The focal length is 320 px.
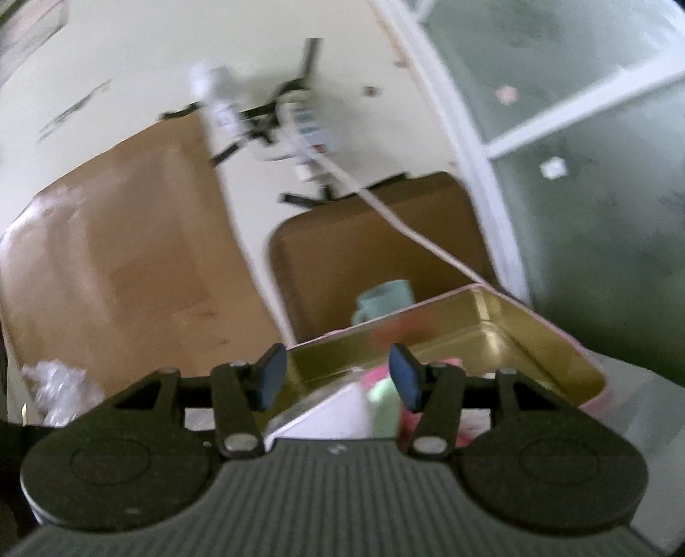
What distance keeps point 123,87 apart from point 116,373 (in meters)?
0.578

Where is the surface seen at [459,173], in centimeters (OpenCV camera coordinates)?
(21.7, -18.9, 50.6)

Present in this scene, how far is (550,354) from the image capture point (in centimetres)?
21.3

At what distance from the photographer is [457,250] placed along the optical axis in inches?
19.94

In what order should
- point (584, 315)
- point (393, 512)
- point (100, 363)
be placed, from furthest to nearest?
1. point (100, 363)
2. point (584, 315)
3. point (393, 512)

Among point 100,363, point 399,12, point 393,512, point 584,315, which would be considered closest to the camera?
point 393,512

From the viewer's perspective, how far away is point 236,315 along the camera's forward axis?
511mm

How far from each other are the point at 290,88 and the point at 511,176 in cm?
37.0

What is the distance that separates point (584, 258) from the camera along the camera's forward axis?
0.307 metres

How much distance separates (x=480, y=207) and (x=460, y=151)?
100 mm

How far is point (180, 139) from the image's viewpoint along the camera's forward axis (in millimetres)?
465

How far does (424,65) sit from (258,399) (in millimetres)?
569

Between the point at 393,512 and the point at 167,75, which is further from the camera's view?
the point at 167,75

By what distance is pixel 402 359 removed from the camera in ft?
0.368

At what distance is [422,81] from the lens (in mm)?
471

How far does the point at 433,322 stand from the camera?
1.344ft

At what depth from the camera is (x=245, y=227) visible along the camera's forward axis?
19.64 inches

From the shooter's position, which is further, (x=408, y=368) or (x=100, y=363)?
(x=100, y=363)

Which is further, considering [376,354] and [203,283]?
[203,283]

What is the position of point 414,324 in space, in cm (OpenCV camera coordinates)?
(10.6, 5.7, 41.4)

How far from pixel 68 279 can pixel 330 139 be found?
56.3 centimetres

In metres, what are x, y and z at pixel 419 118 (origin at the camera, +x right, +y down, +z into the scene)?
(0.150, -0.293, 0.503)
